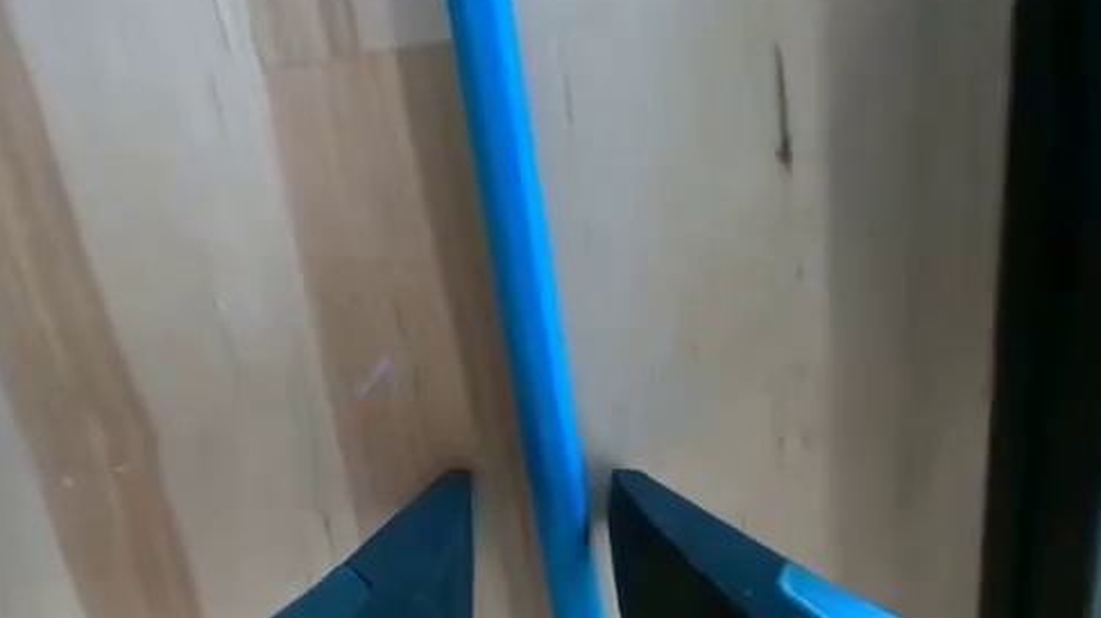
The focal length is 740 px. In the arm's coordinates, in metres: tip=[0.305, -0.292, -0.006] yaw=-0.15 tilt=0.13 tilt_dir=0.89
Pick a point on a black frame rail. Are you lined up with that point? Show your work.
Black frame rail: pixel (1090, 306)
Going straight down, the gripper lands at: (552, 500)
Offset right in the image: about 0.070 m
Offset up in the image: about 0.030 m
Image right, in the arm's axes = (cos(yaw), sin(yaw)) = (cos(-0.15), sin(-0.15)) = (0.989, -0.149)
Image up, in the arm's axes = (-sin(yaw), cos(yaw)) = (0.149, 0.989)
Move = offset right * image right + offset up * image up = 0.070 * (0.989, -0.149) + 0.030 * (0.149, 0.989) = (0.074, 0.019) m
New position = tip + move = (0.305, -0.292) + (0.074, 0.019) = (0.379, -0.273) m
Length of the move = sqrt(0.074^2 + 0.019^2) = 0.076 m
Lined up (within 0.02 m)? 0.076 >= 0.02, so no
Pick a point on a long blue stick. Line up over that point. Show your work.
Long blue stick: pixel (522, 397)
Going straight down, the gripper lands at: (552, 500)
Offset right in the image: about -0.006 m
Offset up in the image: about 0.016 m
Image right, in the arm's axes = (cos(yaw), sin(yaw)) = (cos(-0.15), sin(-0.15)) = (0.989, -0.149)
Image up, in the arm's axes = (-sin(yaw), cos(yaw)) = (0.149, 0.989)
Move = offset right * image right + offset up * image up = -0.006 * (0.989, -0.149) + 0.016 * (0.149, 0.989) = (-0.004, 0.017) m
New position = tip + move = (0.305, -0.292) + (-0.004, 0.017) = (0.301, -0.275) m
Length of the move = sqrt((-0.004)^2 + 0.017^2) = 0.017 m
Lined up to begin with (within 0.02 m)? 0.017 < 0.02, so yes
